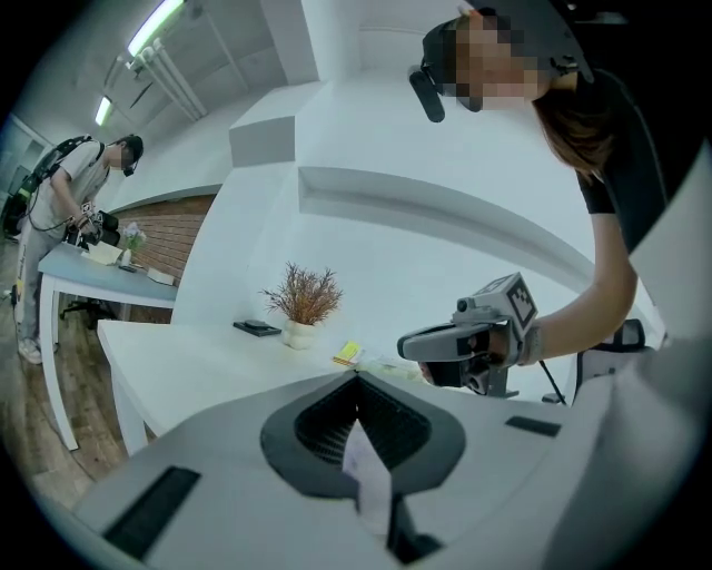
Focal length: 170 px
Input: Which of these two is further from the camera: pixel (294, 168), pixel (289, 313)?
Output: pixel (294, 168)
Input: Which object, pixel (247, 334) or pixel (401, 279), has more distance to the camera?
Output: pixel (401, 279)
Input: What's the depth to pixel (443, 251)?
Output: 68.6 centimetres
